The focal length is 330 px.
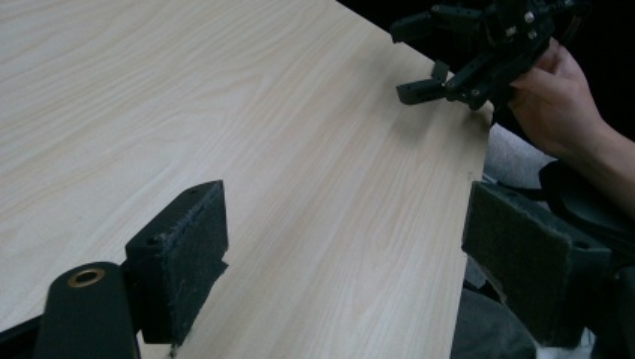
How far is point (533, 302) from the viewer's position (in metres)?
0.072

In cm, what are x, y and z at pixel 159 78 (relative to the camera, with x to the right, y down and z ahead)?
(-12.8, -8.2, 26.4)

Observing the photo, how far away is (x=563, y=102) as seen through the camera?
30.2 cm

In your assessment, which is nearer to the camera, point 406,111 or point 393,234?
point 393,234

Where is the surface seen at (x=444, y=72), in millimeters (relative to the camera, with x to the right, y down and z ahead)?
(171, -142, 431)

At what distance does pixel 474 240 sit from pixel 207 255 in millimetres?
73

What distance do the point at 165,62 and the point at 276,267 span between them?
200 mm

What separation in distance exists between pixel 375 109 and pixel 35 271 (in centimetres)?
29.5

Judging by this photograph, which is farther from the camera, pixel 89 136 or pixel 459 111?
pixel 459 111

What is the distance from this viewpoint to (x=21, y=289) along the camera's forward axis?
159 millimetres

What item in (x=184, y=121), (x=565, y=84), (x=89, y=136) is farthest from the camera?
(x=565, y=84)

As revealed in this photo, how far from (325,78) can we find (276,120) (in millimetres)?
92

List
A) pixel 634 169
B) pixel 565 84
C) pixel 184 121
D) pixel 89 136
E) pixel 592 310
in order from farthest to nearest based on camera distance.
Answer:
pixel 634 169, pixel 565 84, pixel 184 121, pixel 89 136, pixel 592 310

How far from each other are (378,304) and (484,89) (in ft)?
0.667

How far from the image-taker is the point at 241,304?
0.189m

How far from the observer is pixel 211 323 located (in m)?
0.178

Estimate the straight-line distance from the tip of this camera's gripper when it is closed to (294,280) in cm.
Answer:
11.5

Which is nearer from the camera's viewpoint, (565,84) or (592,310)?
(592,310)

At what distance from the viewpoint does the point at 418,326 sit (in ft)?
0.719

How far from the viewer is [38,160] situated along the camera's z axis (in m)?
0.195

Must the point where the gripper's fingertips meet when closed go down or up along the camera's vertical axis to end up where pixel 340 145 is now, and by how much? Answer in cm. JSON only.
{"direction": "up", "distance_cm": 3.6}

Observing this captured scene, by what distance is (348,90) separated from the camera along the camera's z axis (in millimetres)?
343

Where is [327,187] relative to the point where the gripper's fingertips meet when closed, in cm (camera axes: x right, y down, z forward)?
(-0.2, 0.0, 14.6)

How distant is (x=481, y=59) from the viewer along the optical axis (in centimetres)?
28.5

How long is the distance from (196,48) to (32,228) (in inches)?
7.84

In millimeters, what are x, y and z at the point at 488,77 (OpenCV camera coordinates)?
(150, -88, 279)

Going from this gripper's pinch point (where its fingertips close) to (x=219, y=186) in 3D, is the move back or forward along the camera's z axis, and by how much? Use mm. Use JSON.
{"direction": "back", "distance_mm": 21}
